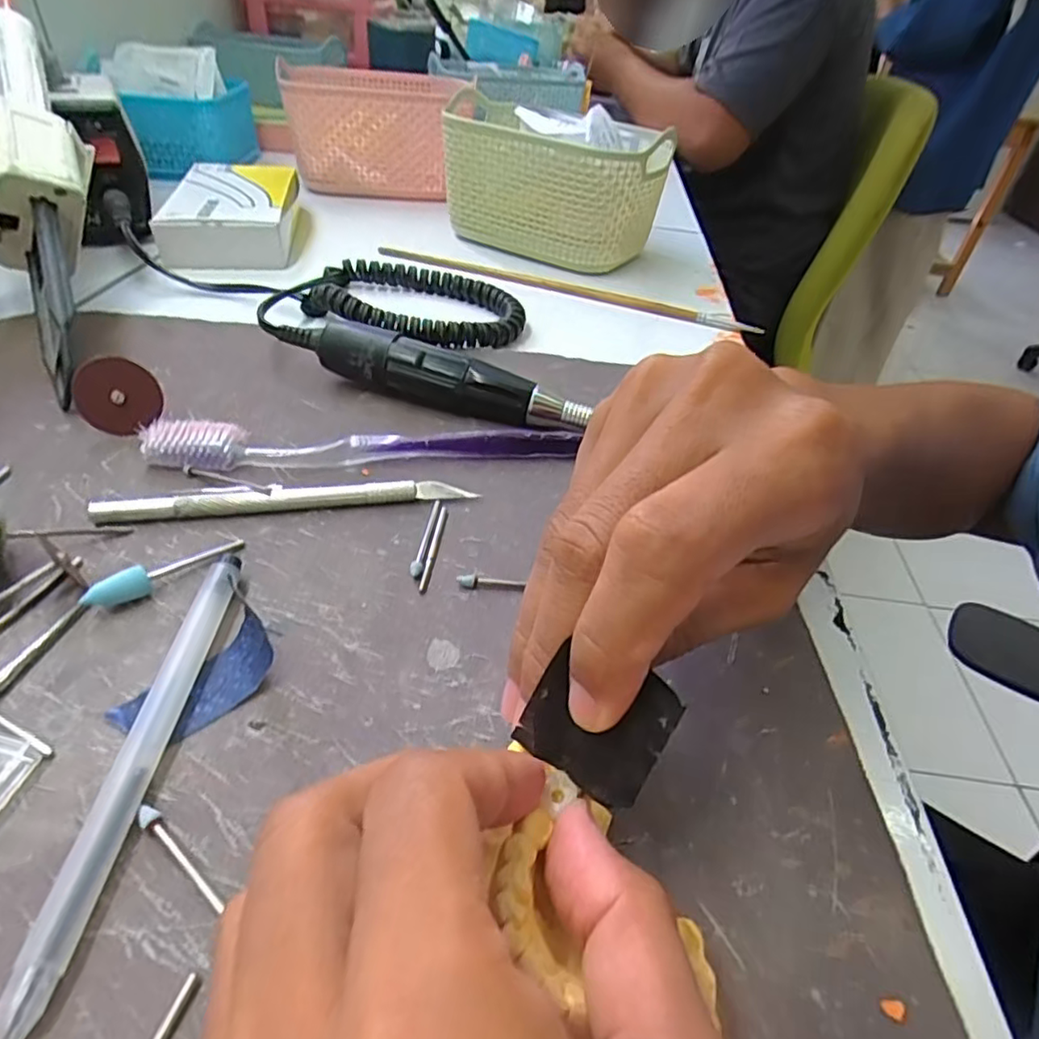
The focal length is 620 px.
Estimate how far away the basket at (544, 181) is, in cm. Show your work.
Edge pixels: (442, 126), (668, 178)
Actual size parallel to the image plane ~ 17.7 cm
Size in pixels = sqrt((668 - 442)**2 + (178 - 126)**2) = 232 px
Depth = focal length * actual size / size in pixels = 620 * 17.7 / 232 = 47.3 cm
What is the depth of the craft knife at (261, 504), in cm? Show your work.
Edge pixels: (87, 517), (468, 491)
Actual size parallel to the image plane ~ 14.6 cm
Size in pixels = sqrt((468 - 87)**2 + (517 - 491)**2) = 382 px
Depth = focal length * actual size / size in pixels = 620 * 14.6 / 382 = 23.7 cm
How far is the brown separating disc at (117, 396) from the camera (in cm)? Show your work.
Edge pixels: (72, 395), (163, 395)
Actual size parallel to the image plane ~ 3.8 cm
Size in pixels = 163 - 72 = 91 px
Depth = focal length * actual size / size in pixels = 620 * 3.8 / 91 = 25.9 cm
